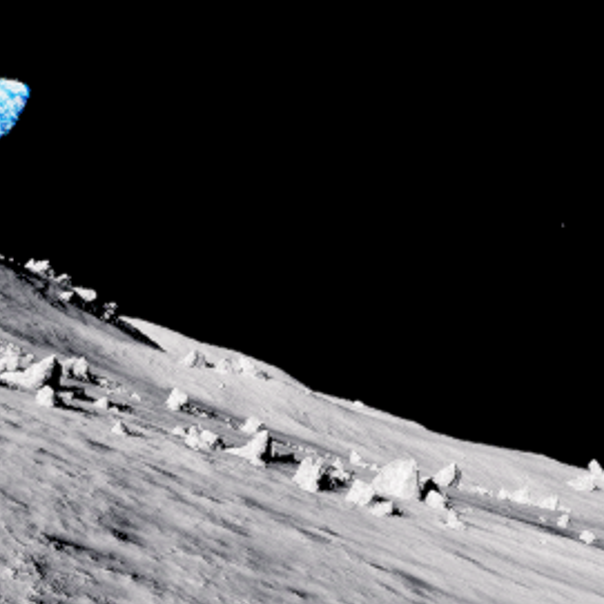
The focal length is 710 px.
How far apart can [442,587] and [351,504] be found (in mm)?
6037

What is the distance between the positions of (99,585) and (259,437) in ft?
47.0

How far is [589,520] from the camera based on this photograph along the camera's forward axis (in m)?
27.6

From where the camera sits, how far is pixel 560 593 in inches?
481

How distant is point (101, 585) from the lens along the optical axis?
6701mm

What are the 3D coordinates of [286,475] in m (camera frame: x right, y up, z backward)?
(-0.41, -4.84, -18.71)

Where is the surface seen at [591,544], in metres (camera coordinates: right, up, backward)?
(8.32, -7.06, -19.25)

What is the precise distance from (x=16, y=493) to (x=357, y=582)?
481cm

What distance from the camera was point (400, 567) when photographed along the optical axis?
11115 mm

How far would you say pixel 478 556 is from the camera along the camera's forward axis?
1385 centimetres

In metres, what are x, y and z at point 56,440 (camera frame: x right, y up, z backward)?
(-5.17, -3.06, -14.96)

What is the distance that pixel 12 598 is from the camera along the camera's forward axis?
577 cm

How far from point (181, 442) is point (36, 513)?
40.4 ft

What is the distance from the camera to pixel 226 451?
69.4ft

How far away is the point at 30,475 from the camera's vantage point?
1070 cm

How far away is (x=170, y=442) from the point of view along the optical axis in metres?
20.2

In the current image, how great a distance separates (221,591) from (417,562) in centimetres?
536

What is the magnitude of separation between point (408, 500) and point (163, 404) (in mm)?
25061
